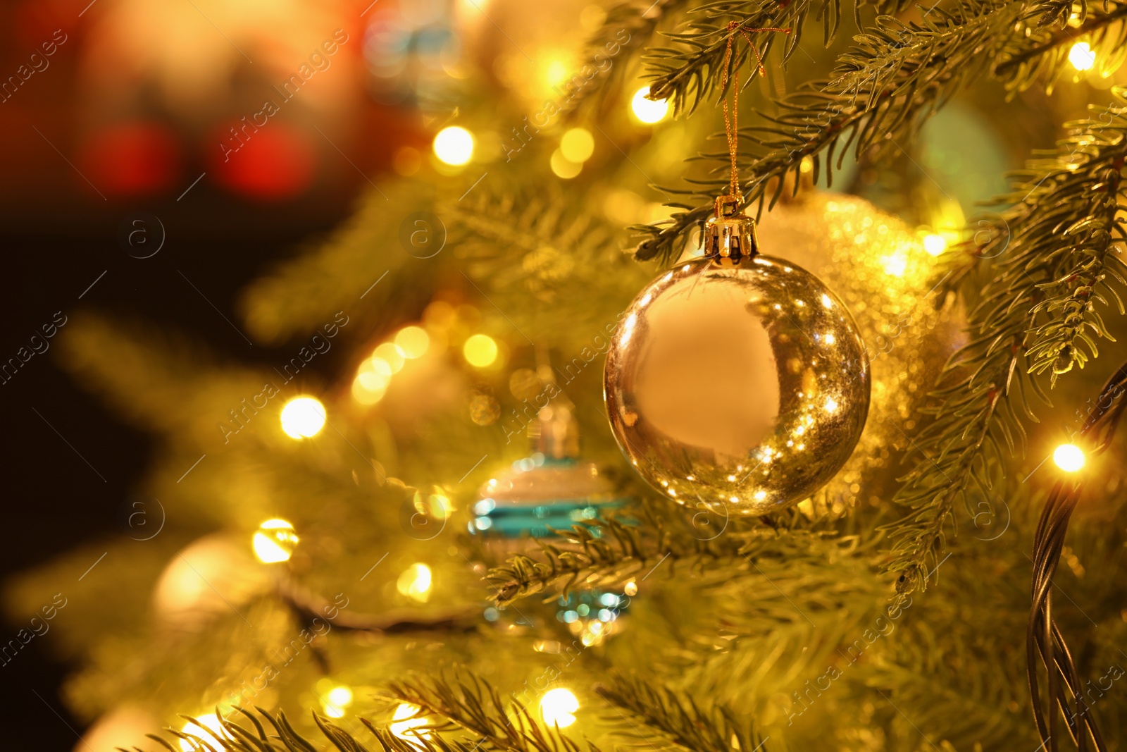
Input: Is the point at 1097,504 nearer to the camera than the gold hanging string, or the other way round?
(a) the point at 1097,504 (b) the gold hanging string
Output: b
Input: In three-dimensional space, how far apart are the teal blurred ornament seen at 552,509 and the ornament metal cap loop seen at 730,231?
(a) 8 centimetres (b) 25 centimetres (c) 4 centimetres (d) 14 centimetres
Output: d
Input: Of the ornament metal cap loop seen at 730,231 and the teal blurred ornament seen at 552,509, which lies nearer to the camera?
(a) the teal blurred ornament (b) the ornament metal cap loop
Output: b
